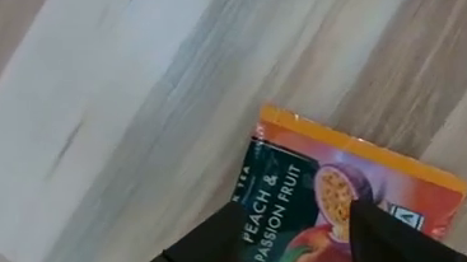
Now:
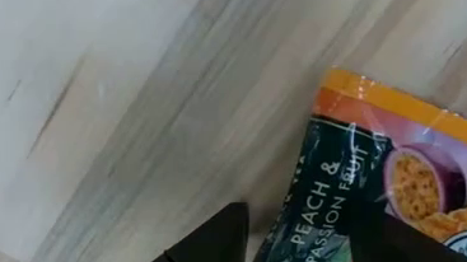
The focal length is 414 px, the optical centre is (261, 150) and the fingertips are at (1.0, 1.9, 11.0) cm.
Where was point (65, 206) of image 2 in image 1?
[67, 222]
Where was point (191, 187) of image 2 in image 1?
[163, 202]
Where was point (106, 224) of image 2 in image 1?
[97, 235]
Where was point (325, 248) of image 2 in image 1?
[271, 249]
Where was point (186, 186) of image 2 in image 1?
[159, 201]
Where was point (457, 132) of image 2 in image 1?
[363, 153]
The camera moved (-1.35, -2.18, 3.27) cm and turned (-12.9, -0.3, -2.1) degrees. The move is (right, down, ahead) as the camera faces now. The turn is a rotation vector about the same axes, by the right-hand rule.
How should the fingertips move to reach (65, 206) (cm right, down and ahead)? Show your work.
Same point in image 1: (67, 222)
Lens distortion: small
With the camera's turn undone = (67, 222) rotated by (12.9, 0.3, 2.1) degrees = (71, 121)
Parallax in y = 121 - 206 = -85 px
Pixels from centre = 121 - 150 = -29 px
Depth = (focal length · move down - pixels from centre · move ahead) / parallax = (414 · (-2.18) - (-29) · 3.27) / (-85) = (-902.52 - (-94.83)) / (-85) = -807.69 / (-85) = 9.5 cm
Right of the camera = (x - centre x) · depth / focal length = (65 - 261) · 9.5 / 414 = -4.5 cm
Down from the camera = (y - centre y) · depth / focal length = (206 - 150) · 9.5 / 414 = 1.3 cm
From the fingertips = (right, down, depth) - fingertips = (-4.5, 1.3, 9.5) - (1.0, 1.9, 11.0) = (-5.5, -0.6, -1.5) cm
If I closed now, would that point be between the fingertips? no
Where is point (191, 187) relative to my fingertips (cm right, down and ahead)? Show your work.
Same point in image 1: (163, 202)
Lens distortion: small
With the camera's turn undone = (163, 202) rotated by (12.9, 0.3, 2.1) degrees = (165, 105)
Parallax in y = 105 - 187 = -82 px
Pixels from centre = 105 - 150 = -45 px
Depth = (focal length · move down - pixels from centre · move ahead) / parallax = (414 · (-2.18) - (-45) · 3.27) / (-82) = (-902.52 - (-147.15)) / (-82) = -755.37 / (-82) = 9.2 cm
Right of the camera = (x - centre x) · depth / focal length = (191 - 261) · 9.2 / 414 = -1.6 cm
Down from the camera = (y - centre y) · depth / focal length = (187 - 150) · 9.2 / 414 = 0.8 cm
From the fingertips = (right, down, depth) - fingertips = (-1.6, 0.8, 9.2) - (1.0, 1.9, 11.0) = (-2.6, -1.1, -1.8) cm
If I closed now, would that point be between the fingertips? maybe
